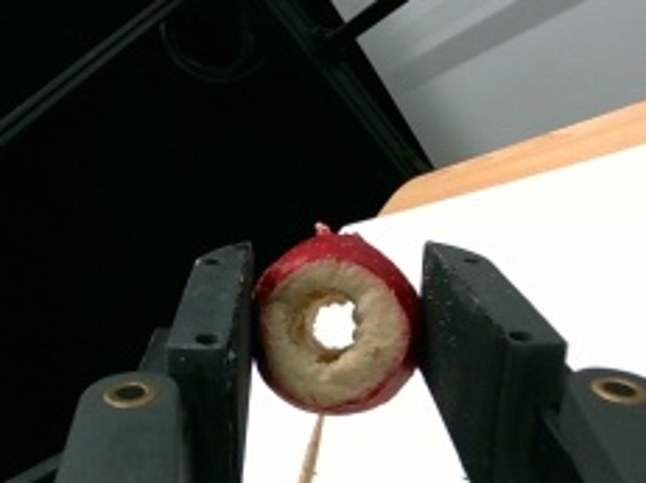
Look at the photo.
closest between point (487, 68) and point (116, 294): point (116, 294)
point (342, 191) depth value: 6 feet
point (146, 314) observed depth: 5 feet
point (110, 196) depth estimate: 5 feet
